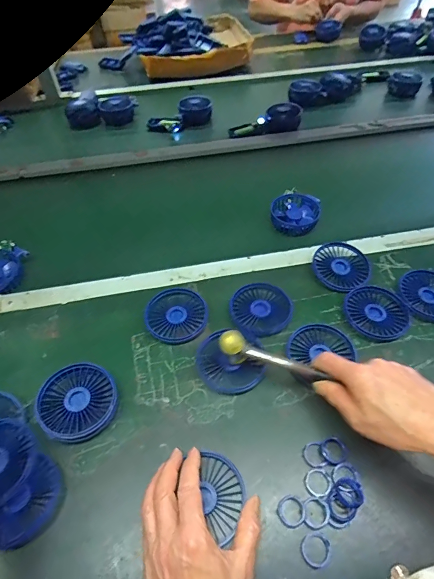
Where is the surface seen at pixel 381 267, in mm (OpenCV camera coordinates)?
(258, -35, 551)

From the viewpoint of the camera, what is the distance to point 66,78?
1132 mm

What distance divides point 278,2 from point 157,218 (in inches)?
42.44

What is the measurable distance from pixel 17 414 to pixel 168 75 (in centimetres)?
105.8

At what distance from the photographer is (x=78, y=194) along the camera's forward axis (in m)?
0.85

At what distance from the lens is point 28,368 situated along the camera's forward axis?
46.5 cm

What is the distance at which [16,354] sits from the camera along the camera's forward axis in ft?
1.57

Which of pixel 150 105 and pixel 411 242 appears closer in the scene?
pixel 411 242

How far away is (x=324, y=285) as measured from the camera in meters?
0.53

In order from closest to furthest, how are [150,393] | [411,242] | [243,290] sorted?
[150,393], [243,290], [411,242]

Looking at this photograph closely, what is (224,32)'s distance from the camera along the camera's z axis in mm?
1341

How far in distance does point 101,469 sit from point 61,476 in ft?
0.14

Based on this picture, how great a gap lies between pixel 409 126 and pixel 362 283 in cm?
55.4

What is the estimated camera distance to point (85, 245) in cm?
88.5

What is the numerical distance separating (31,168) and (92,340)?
1.673ft

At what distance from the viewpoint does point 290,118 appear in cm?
85.2

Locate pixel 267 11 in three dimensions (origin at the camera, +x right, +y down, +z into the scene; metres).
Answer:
(0.201, -1.094, 1.386)

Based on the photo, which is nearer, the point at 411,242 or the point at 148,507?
the point at 148,507

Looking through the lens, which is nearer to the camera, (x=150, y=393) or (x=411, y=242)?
(x=150, y=393)

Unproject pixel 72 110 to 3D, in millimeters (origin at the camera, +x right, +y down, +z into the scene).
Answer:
(-380, -471, 931)

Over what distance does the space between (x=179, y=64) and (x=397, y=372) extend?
109.6cm

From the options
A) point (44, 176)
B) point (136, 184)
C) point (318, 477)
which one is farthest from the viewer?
point (136, 184)

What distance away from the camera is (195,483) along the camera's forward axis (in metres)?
0.34
